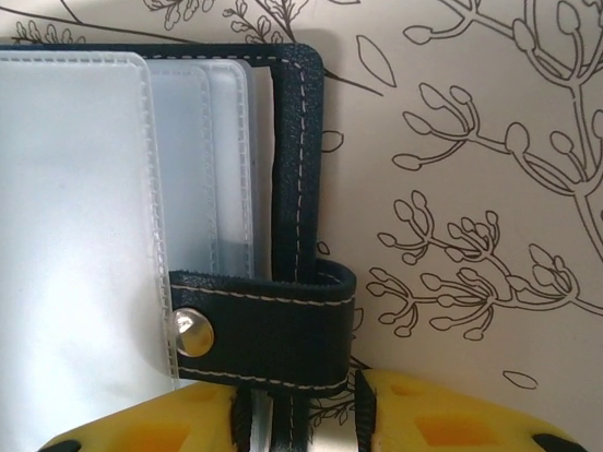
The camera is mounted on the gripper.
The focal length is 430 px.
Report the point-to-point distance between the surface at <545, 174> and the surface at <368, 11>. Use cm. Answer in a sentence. The direct distance between the surface at <545, 174> and the surface at <368, 11> works out to 4 cm.
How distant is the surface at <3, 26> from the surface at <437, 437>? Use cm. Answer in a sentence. A string stretched from the surface at <437, 437> to the surface at <3, 26> would measure 12 cm.
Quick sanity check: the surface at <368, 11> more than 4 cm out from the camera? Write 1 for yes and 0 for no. 1
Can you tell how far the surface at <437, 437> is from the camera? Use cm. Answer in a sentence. Relative to the camera, the surface at <437, 437> sits at a depth of 7 cm.
